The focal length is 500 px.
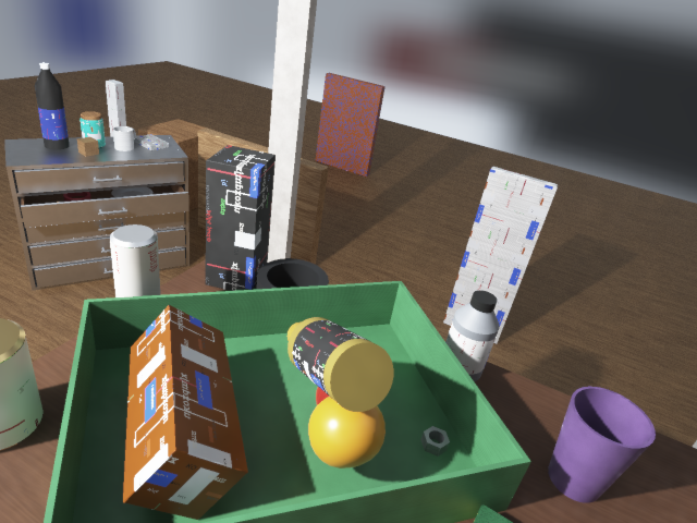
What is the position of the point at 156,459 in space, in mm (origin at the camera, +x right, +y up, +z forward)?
(-154, -158, 398)

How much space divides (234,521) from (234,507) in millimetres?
92

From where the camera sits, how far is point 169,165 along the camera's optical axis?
6.658 ft

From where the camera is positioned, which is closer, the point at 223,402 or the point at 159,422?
the point at 159,422

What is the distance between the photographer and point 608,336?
235.9 cm

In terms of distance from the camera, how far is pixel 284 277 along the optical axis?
761 millimetres

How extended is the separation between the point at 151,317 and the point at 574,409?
47.7cm

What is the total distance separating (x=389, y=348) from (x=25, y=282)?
6.399ft

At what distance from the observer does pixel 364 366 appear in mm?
433

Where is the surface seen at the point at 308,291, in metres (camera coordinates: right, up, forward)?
(-0.052, -0.039, 0.655)

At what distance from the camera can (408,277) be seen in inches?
100.22

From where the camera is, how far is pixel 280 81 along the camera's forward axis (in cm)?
184.6

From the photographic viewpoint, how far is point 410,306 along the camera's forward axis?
670mm

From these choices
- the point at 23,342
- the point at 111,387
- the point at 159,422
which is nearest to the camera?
the point at 159,422

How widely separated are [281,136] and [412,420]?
5.089ft

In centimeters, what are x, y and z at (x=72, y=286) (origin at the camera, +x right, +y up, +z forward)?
(-116.0, -10.3, 207.6)

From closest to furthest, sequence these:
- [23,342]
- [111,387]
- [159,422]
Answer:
[159,422]
[23,342]
[111,387]

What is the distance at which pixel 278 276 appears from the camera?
754 mm

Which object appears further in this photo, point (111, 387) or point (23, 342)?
point (111, 387)

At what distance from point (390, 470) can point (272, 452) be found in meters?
0.123

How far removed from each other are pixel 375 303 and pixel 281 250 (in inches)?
59.49

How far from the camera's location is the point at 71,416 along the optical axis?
17.20 inches

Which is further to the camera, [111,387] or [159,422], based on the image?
[111,387]
